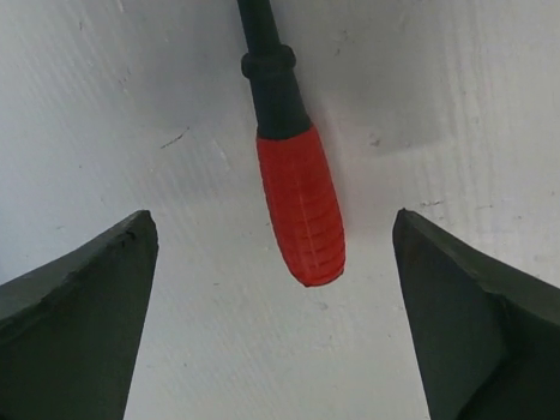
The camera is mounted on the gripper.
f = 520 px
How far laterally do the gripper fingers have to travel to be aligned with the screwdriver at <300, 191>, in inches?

0.3 inches to the right

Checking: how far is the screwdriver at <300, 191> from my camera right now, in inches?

6.3 inches

